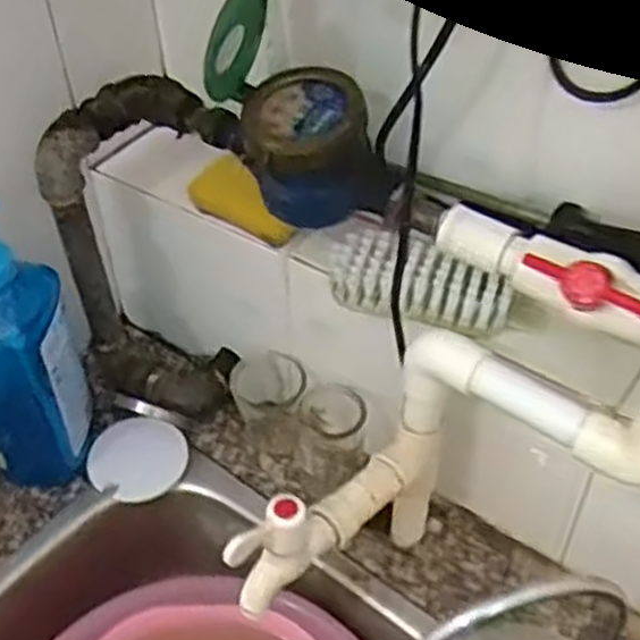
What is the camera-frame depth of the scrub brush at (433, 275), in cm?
60.1
